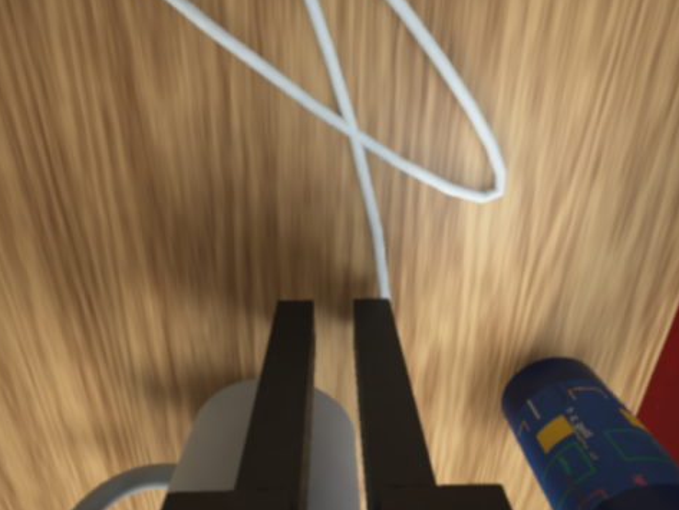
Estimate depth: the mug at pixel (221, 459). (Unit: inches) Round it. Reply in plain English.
In this image, the depth of the mug at pixel (221, 459) is roughly 6 in.
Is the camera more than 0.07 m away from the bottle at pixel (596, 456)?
yes
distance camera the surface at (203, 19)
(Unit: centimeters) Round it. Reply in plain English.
The surface at (203, 19) appears at a camera distance of 13 cm.
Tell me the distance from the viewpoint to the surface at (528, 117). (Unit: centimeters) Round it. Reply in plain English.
Relative to the camera, the surface at (528, 117) sits at a depth of 14 cm.
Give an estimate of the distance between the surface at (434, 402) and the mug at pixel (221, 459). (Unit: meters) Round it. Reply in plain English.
A string stretched from the surface at (434, 402) to the mug at pixel (221, 459) would measure 0.09 m.
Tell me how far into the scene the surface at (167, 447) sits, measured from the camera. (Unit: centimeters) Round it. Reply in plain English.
The camera sees the surface at (167, 447) at a depth of 20 cm.
